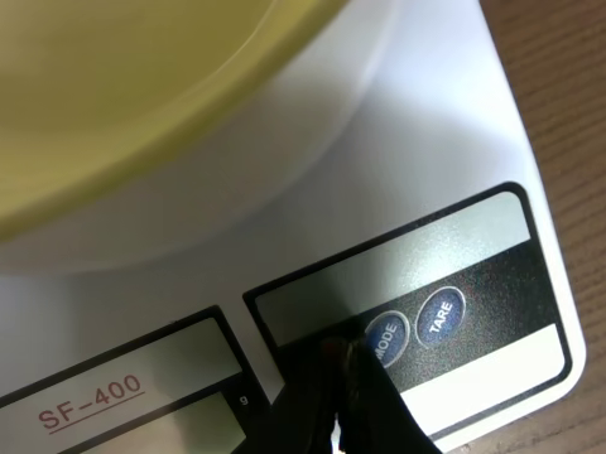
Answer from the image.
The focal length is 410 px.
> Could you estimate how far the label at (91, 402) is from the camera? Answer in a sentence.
Relative to the camera, the label at (91, 402) sits at a depth of 9.4 cm.
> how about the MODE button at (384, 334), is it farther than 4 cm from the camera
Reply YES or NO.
YES.
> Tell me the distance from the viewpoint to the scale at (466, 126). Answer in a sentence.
The camera is separated from the scale at (466, 126) by 8.8 cm.
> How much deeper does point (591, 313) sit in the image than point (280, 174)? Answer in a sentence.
Compared with point (280, 174), point (591, 313) is farther from the lens by 2.7 cm.
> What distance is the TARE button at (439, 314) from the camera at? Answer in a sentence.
The distance from the camera to the TARE button at (439, 314) is 9.4 cm.
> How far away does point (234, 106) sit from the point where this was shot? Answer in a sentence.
From where the picture was taken, point (234, 106) is about 8.5 cm away.
